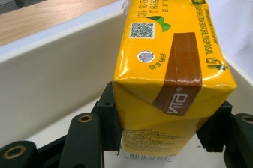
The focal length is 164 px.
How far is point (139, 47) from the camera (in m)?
0.066
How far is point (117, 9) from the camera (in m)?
0.230
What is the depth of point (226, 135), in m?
0.078
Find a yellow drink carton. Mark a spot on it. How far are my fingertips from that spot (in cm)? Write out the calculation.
Where the fingertips would meet: pixel (154, 92), depth ~ 11.2 cm
Yellow drink carton: pixel (168, 86), depth ~ 5.9 cm
Forward = object depth - fingertip depth = 5.9 - 11.2 = -5.3 cm
Right of the fingertips ~ 0.1 cm
Down from the fingertips ~ -0.3 cm
Distance = sqrt(forward**2 + right**2 + down**2) = sqrt((-5.3)**2 + 0.1**2 + (-0.3)**2) = 5.3 cm
